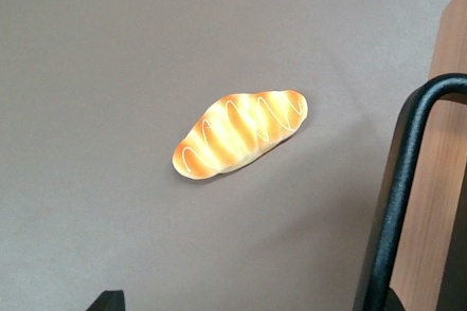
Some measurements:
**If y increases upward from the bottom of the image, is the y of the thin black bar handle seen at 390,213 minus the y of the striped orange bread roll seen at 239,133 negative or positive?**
negative

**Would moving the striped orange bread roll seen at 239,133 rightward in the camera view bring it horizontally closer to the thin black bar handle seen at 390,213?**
yes

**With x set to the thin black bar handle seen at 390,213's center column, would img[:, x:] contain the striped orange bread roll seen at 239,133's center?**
no

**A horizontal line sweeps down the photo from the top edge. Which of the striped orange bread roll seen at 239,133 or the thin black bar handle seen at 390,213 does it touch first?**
the striped orange bread roll

